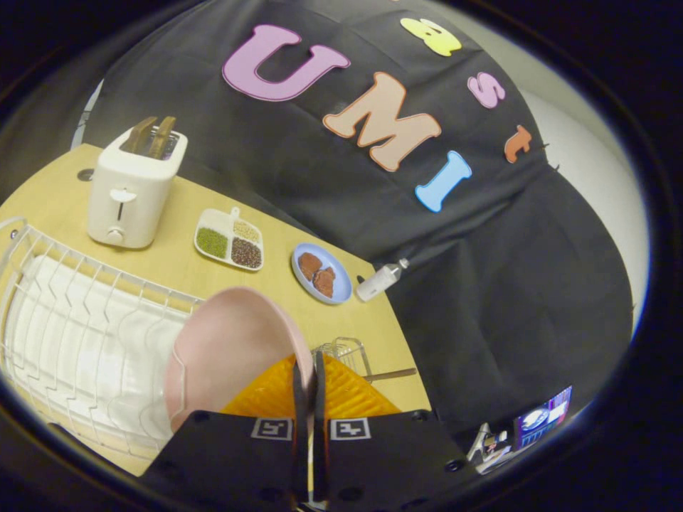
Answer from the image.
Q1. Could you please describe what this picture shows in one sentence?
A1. A gripper holds a pink dish above a table with a white toaster, a dish rack, a divided dish, a blue plate of brown food and a small bottle, in front of a black cloth with colourful letters.

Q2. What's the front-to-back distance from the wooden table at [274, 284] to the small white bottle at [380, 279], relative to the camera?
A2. Roughly 20.8 centimetres.

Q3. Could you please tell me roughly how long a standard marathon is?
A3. About 42.2 kilometres

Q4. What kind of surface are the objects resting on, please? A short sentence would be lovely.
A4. They are on a light wood-coloured table.

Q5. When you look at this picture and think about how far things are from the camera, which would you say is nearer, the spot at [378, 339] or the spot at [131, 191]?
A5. The spot at [131, 191].

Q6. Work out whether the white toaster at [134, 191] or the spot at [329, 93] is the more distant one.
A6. The spot at [329, 93].

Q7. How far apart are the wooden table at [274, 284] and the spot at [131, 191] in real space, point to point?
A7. Roughly 38.4 centimetres.

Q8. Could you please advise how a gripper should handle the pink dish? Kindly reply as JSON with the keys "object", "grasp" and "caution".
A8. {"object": "pink dish", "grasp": "pinch the rim firmly between the two fingers", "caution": "move slowly and avoid knocking it against the rack"}

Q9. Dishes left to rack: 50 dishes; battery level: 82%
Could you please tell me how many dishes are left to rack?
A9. 50 dishes

